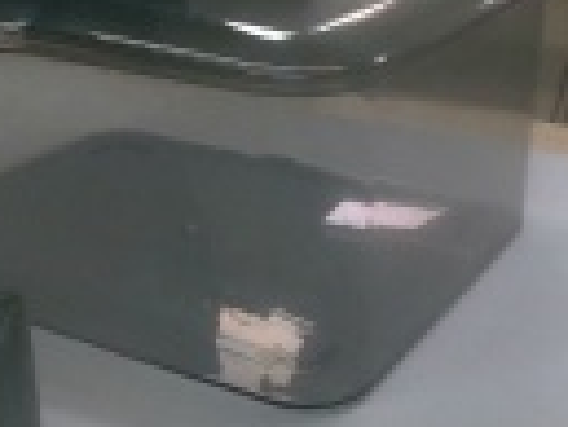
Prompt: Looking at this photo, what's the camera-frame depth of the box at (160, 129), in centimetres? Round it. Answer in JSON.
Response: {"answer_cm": 26}

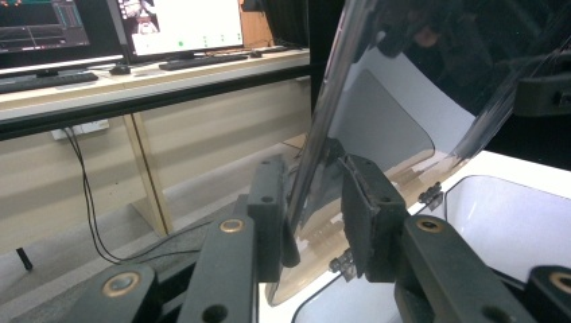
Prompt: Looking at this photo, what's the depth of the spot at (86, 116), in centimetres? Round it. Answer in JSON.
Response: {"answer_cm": 73}

